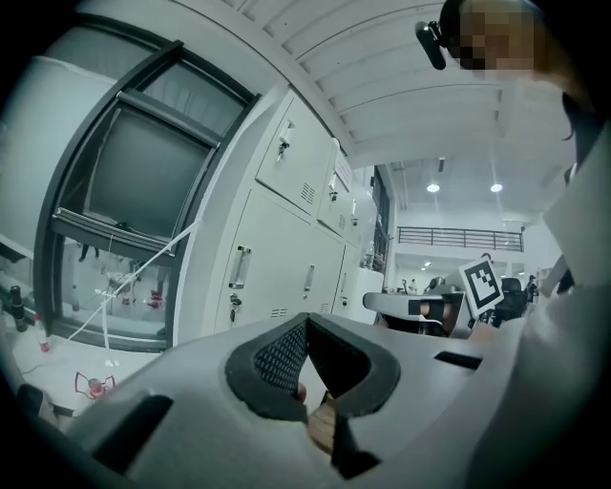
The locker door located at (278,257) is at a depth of 0.43 m.
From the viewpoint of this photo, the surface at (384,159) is 1.52 m away.
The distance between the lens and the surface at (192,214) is 0.75 m.
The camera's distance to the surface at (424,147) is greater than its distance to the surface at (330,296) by 0.46 m.
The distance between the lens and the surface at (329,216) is 0.63 m.
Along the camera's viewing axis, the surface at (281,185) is 0.42 m out.
